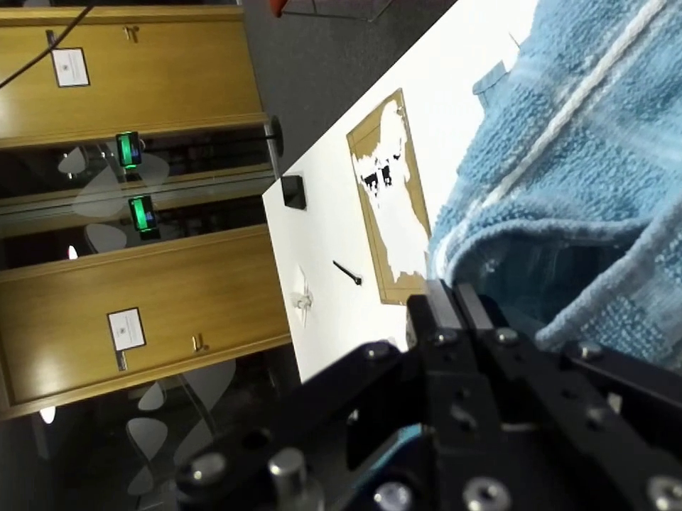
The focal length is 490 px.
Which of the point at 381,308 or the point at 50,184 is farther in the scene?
the point at 50,184

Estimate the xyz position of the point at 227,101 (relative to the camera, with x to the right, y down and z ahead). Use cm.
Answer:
(-89.4, -121.8, 387.1)

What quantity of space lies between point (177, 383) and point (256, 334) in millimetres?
685

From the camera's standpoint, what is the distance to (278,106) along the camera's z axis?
3.551 meters

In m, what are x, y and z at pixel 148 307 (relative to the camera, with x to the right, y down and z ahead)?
(-1.424, 0.388, 3.651)

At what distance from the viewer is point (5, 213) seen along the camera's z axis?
3.446 m

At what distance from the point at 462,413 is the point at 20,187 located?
4.265 meters

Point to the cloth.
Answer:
(623, 169)

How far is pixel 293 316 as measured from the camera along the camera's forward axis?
146.4 centimetres

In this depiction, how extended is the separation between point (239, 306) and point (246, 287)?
0.162 metres

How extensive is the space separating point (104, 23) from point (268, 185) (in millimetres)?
1659

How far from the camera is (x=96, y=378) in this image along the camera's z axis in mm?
3495

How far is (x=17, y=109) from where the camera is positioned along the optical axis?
339.5 centimetres

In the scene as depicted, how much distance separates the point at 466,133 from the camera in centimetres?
52.1

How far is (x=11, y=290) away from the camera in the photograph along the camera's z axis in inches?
132.84

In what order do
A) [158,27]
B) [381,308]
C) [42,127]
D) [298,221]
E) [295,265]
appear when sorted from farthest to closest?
[158,27], [42,127], [295,265], [298,221], [381,308]

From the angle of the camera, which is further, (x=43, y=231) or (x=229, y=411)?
(x=229, y=411)

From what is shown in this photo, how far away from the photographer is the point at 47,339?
3419 mm
